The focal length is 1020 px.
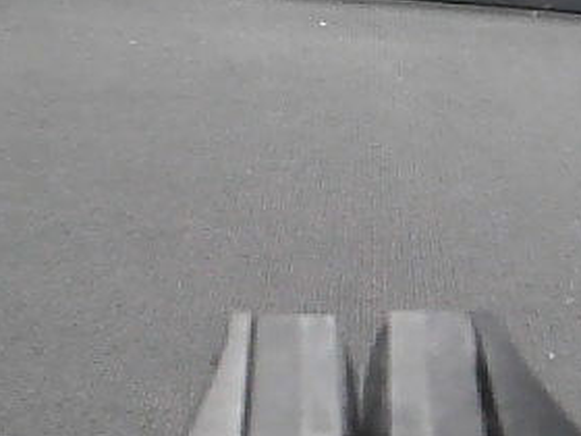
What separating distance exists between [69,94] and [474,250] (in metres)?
0.287

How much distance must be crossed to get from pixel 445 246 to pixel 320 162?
4.20 inches

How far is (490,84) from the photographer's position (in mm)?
708

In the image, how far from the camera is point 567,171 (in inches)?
22.78

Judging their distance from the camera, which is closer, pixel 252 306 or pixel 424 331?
pixel 424 331

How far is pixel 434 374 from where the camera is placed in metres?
0.099

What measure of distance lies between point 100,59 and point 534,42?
0.343m

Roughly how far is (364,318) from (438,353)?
328mm

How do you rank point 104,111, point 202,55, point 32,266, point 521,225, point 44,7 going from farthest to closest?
point 44,7
point 202,55
point 104,111
point 521,225
point 32,266

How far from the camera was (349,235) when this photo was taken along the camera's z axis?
49.2 centimetres

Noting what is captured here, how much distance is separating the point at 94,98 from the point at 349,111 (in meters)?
0.158

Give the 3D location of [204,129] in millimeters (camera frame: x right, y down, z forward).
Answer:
(-50, -52, 601)

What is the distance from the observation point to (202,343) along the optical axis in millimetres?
406

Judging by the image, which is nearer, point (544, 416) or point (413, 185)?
point (544, 416)

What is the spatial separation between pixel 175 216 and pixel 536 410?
1.352 ft

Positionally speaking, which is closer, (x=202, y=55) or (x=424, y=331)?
(x=424, y=331)

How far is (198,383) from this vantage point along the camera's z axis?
0.385 meters

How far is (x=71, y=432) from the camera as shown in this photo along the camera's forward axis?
14.07 inches

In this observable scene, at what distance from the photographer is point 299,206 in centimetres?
51.9

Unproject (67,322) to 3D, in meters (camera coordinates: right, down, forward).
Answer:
(-0.087, 0.040, 0.415)

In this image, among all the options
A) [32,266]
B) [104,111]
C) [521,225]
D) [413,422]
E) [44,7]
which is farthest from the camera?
[44,7]

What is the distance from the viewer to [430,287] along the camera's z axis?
453 mm

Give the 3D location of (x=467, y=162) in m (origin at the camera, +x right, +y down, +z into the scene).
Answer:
(0.101, -0.031, 0.579)
